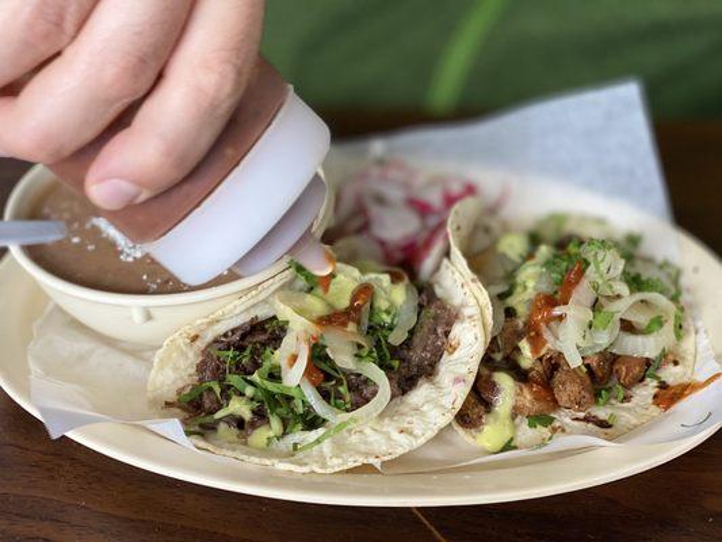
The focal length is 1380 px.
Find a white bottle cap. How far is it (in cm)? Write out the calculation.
Pixel: (253, 202)
Endpoints: (182, 279), (327, 126)
Size in the image = sqrt((327 - 182)^2 + (279 - 126)^2) = 211 px
Real size ≈ 6.5 cm
Distance from the camera = focal length * real size / size in the image = 1380 * 6.5 / 211 = 42.5 cm
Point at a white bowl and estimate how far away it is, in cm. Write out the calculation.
Pixel: (129, 306)
Endpoints: (12, 255), (275, 274)
Size in the image = sqrt((275 - 12)^2 + (274 - 255)^2) = 264 px
Real size ≈ 9.7 cm
Distance from the camera = focal length * real size / size in the image = 1380 * 9.7 / 264 = 50.7 cm
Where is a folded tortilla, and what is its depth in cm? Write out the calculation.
Pixel: (354, 439)
Endpoints: (148, 388), (473, 380)
Size in the image = sqrt((473 - 148)^2 + (388 - 380)^2) = 325 px
Real size ≈ 11.9 cm
Distance from the camera = focal length * real size / size in the image = 1380 * 11.9 / 325 = 50.5 cm
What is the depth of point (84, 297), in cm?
50.1
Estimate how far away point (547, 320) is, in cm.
51.7
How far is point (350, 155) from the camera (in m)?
0.678
